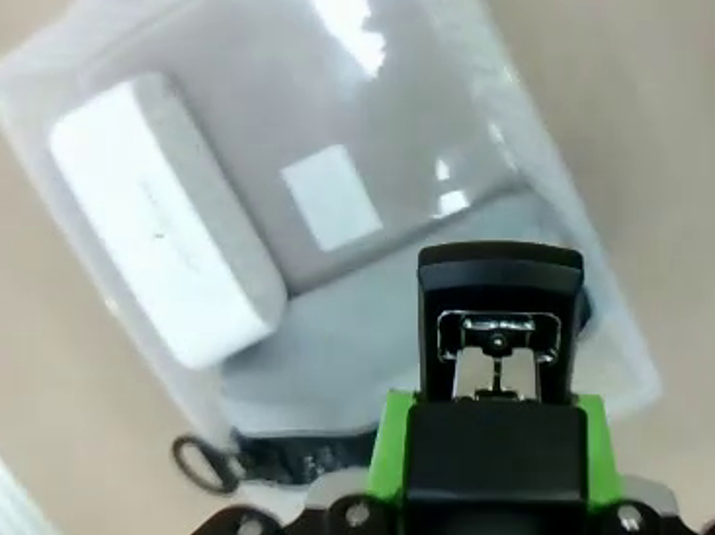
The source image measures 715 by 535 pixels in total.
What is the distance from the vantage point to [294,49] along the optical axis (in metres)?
0.35

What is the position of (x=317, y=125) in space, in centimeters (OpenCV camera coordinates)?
(-2.2, -7.4, 36.7)

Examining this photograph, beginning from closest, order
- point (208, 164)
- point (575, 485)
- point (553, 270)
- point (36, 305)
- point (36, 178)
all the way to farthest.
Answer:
1. point (575, 485)
2. point (553, 270)
3. point (36, 178)
4. point (208, 164)
5. point (36, 305)

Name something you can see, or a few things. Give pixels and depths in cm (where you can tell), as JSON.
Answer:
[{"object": "basket", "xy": [81, 71]}, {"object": "black stapler", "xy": [499, 295], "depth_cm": 13.0}]

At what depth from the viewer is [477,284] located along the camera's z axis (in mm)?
129

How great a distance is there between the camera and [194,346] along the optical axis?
330 mm

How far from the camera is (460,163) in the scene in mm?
369

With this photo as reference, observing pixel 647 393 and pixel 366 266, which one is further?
pixel 366 266

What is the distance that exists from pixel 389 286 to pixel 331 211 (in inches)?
2.18

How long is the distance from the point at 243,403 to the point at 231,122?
14.6 centimetres

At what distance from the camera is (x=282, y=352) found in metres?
0.35

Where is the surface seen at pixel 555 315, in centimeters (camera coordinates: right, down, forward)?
(3.7, 0.9, 12.9)

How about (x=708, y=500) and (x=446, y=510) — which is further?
(x=708, y=500)

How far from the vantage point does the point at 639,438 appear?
0.42 metres

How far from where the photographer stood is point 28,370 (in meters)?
0.43

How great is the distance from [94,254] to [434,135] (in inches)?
7.19

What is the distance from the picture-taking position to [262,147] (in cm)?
37.2

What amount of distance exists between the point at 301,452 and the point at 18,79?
0.722 feet
